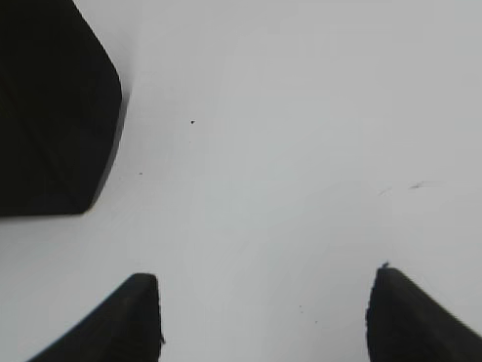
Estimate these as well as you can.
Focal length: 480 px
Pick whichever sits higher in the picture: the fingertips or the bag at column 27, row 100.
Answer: The bag at column 27, row 100 is higher in the picture.
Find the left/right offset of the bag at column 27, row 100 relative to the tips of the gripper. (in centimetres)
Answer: Looks like 16.0 cm to the left.
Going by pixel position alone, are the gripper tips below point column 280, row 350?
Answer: No.
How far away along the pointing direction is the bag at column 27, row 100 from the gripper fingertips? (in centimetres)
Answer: The bag at column 27, row 100: 24.1 cm.
